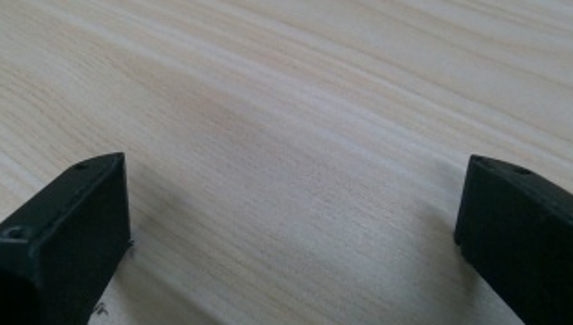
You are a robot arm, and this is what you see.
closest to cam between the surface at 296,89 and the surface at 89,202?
surface at 89,202
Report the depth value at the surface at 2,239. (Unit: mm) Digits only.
50
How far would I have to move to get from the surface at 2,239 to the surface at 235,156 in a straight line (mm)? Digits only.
69
